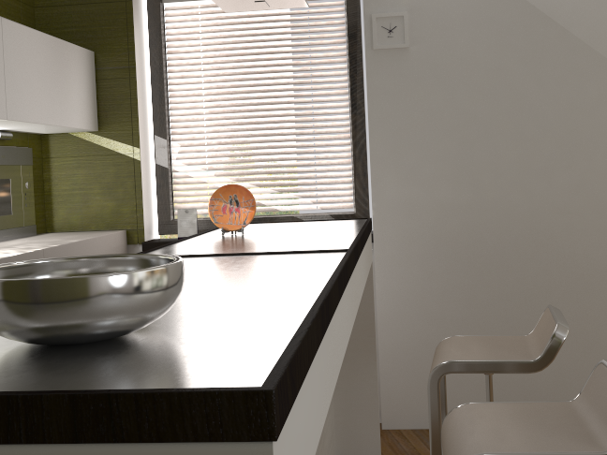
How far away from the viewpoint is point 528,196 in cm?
419

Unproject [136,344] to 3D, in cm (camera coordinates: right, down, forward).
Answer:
(-23, 16, 115)

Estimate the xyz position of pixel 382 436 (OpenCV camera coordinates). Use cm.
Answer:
(40, 106, 425)

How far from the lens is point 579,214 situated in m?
4.17

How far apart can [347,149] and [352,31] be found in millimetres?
645

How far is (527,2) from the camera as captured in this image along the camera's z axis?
4119 millimetres

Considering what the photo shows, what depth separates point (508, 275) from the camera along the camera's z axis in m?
4.23

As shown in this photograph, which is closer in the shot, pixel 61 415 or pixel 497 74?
pixel 61 415

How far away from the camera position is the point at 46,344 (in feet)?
3.79

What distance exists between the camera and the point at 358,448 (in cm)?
383

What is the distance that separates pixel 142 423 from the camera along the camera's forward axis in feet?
2.87

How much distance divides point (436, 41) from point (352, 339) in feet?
5.16

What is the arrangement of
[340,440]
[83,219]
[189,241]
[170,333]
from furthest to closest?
[83,219] → [340,440] → [189,241] → [170,333]

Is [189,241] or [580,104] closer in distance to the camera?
[189,241]

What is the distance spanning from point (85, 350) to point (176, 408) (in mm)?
300

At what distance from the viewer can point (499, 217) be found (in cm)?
421

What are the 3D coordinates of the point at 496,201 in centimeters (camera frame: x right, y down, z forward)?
(98, -13, 421)

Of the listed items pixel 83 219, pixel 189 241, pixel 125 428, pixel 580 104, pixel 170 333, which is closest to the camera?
pixel 125 428

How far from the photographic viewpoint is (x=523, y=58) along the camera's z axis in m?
4.14

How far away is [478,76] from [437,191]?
62 centimetres

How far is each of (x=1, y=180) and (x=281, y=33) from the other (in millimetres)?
1675

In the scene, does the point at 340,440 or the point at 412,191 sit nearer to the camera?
the point at 340,440

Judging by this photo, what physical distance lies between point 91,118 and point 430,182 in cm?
183
